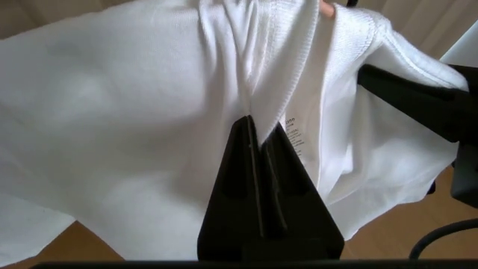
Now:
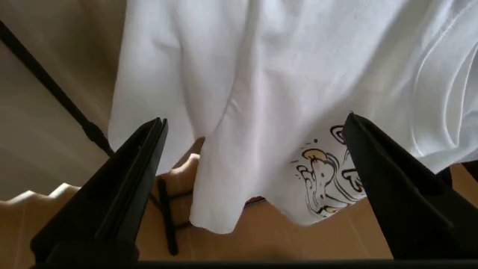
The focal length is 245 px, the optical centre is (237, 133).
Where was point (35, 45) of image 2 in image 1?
out of view
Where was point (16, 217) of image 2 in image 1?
out of view
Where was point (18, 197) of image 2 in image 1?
out of view
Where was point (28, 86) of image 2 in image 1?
out of view
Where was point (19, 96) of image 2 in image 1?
out of view
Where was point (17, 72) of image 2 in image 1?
out of view
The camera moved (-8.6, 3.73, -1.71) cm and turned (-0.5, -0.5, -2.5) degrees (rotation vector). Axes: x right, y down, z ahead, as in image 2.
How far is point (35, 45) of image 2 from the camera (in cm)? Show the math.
Same point in image 1: out of view, so can't triangulate
Estimated depth: about 65.3 cm
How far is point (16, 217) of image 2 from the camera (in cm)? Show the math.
Same point in image 1: out of view, so can't triangulate
Estimated depth: about 132.3 cm
